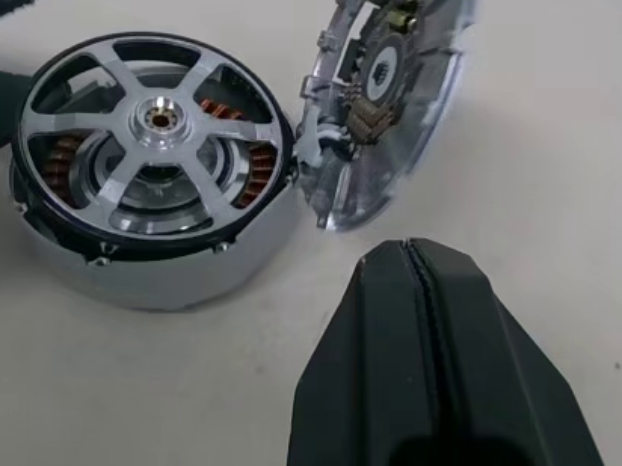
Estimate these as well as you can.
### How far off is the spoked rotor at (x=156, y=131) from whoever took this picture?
Somewhere near 17.7 cm.

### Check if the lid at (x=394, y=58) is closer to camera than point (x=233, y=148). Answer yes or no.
Yes

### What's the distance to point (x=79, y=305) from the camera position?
About 19.3 cm.

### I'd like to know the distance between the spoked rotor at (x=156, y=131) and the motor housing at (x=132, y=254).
I get 3.8 cm.

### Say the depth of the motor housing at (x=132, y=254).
Its depth is about 16.8 cm.

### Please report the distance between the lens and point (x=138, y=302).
18.3 cm, roughly.

